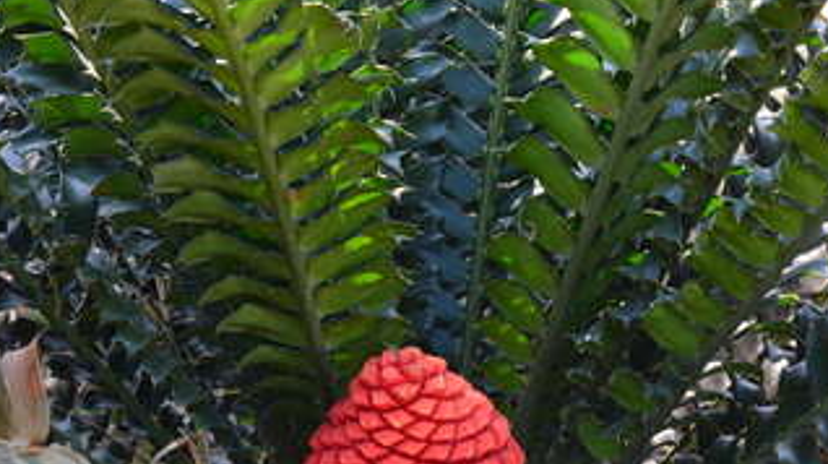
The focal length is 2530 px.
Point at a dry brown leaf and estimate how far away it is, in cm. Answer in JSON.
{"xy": [27, 394], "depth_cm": 267.1}
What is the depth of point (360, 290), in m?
2.828
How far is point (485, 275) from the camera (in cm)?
301.4
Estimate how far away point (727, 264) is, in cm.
276.6
